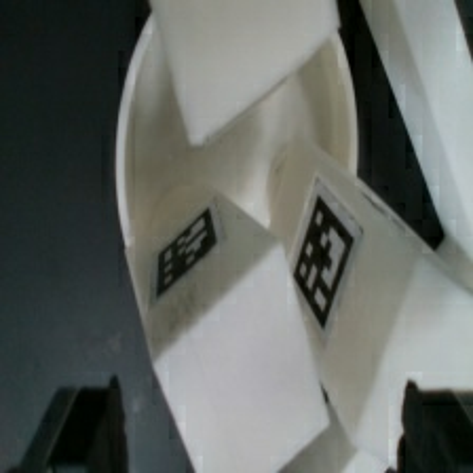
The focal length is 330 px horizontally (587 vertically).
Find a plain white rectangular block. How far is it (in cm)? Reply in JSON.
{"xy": [233, 357], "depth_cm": 8.2}
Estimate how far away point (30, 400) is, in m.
0.178
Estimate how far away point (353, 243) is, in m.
0.102
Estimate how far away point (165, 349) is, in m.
0.079
